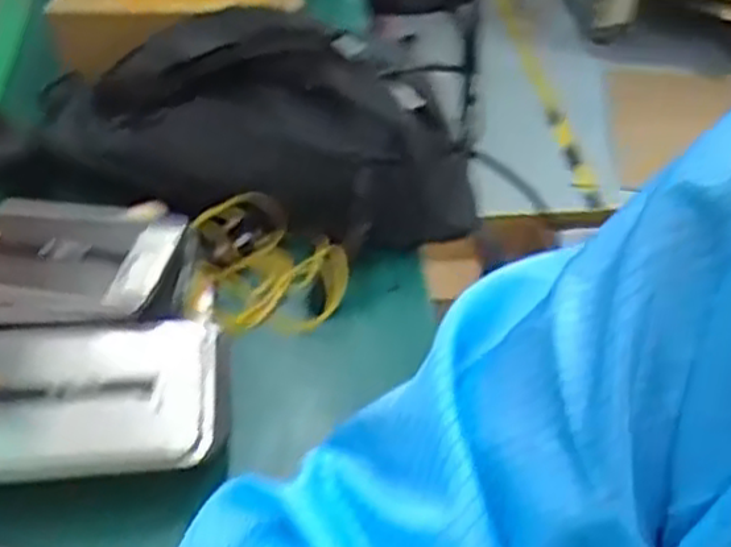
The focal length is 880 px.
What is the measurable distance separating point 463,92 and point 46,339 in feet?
5.02

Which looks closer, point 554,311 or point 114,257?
point 554,311

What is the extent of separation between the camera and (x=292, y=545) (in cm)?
32.2

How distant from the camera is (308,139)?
21.40 inches

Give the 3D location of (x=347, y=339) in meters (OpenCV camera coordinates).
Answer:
(-0.011, 0.040, 0.531)

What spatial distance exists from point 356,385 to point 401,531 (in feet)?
0.71

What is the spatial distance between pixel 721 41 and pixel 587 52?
1.091ft

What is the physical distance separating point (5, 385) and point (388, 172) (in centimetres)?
25.1

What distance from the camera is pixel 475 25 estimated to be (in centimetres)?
163.4

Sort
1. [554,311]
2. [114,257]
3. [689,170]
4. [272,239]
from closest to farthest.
1. [689,170]
2. [554,311]
3. [114,257]
4. [272,239]

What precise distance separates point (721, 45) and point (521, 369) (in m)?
2.20

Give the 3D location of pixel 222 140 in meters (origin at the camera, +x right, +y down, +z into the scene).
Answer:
(-0.094, -0.087, 0.577)

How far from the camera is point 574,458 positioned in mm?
283

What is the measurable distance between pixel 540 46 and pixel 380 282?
1.74 metres

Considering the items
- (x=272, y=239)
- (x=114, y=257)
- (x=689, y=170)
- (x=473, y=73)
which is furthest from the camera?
(x=473, y=73)

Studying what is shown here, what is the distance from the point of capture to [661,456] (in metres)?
0.28

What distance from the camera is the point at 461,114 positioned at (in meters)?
1.95

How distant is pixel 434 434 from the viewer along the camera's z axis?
0.32 metres

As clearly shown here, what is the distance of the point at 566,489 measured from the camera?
0.28 metres

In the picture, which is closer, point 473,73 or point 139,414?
point 139,414

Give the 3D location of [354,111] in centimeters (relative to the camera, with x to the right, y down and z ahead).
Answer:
(-0.7, -9.8, 53.5)

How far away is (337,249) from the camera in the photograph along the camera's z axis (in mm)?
535

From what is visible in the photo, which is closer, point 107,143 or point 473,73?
point 107,143
